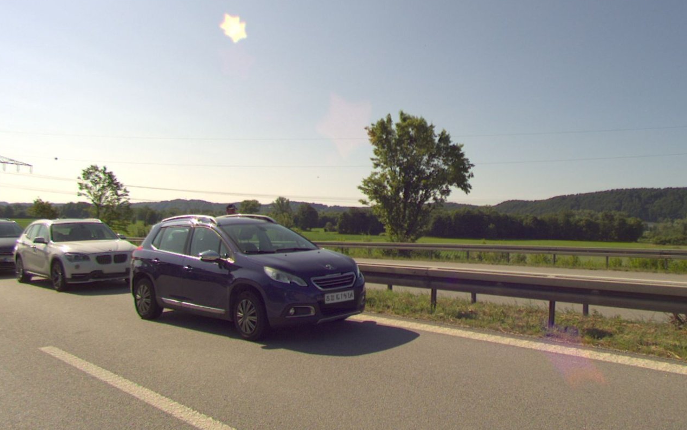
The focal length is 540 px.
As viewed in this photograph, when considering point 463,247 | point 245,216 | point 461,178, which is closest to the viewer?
point 245,216

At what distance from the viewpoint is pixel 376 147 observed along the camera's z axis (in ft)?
108

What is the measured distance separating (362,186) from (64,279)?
21146mm

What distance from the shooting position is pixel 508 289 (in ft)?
23.2

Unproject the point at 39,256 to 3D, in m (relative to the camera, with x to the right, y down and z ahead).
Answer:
(-6.86, 0.91, 12.87)

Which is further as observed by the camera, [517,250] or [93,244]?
[517,250]

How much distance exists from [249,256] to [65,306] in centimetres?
518

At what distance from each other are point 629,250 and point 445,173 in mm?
14089

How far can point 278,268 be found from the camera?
21.3ft

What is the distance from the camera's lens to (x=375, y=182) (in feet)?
103

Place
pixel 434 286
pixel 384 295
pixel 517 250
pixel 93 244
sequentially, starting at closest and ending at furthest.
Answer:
pixel 434 286
pixel 384 295
pixel 93 244
pixel 517 250

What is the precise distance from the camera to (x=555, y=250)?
20.1 meters

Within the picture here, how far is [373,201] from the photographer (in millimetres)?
32113

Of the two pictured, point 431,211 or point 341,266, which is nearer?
point 341,266

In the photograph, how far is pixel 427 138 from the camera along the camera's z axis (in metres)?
30.2

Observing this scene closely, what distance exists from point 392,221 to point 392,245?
208 inches

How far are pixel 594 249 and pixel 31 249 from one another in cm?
1746

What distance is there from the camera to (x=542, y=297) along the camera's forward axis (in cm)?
677

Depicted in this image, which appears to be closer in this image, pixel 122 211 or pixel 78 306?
pixel 78 306

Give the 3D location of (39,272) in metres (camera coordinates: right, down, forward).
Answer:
(-6.88, 1.26, 12.91)

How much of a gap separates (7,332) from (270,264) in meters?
4.00

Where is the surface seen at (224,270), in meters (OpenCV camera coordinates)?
(-1.49, 0.68, 6.99)

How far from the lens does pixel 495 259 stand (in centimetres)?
2540
